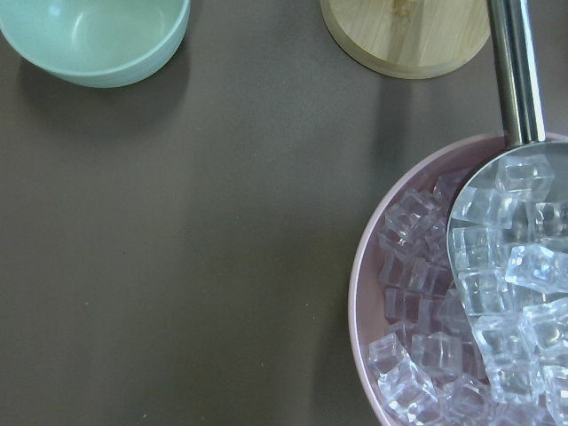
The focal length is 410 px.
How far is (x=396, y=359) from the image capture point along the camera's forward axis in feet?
0.79

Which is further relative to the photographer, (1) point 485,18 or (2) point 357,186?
(1) point 485,18

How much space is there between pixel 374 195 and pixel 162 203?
0.540ft

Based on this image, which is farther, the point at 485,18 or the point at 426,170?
the point at 485,18

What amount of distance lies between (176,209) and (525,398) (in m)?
0.26

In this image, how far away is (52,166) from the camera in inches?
12.58

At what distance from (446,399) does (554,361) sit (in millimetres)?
62

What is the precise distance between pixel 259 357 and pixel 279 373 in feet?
0.06

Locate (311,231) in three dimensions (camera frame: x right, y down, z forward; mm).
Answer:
(21, 15, 316)

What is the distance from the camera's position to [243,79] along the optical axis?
33.8 centimetres

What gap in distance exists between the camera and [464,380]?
241mm

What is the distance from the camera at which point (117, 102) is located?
1.087ft

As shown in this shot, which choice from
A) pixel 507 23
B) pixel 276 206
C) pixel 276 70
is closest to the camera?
pixel 507 23

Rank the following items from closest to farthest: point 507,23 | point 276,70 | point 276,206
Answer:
point 507,23 < point 276,206 < point 276,70

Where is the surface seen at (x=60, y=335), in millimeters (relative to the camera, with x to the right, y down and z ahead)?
(-162, 89, 296)

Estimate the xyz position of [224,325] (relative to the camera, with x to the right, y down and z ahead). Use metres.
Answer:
(-0.045, 0.083, 0.301)

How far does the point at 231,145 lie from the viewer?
0.33 meters

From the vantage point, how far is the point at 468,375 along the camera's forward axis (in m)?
0.24

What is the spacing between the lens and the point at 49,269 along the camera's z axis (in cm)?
30.5

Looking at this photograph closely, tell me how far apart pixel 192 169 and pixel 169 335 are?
0.13m

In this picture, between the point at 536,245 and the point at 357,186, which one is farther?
the point at 357,186

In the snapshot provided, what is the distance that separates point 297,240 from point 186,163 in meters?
0.11

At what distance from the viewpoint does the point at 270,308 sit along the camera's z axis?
0.30 m
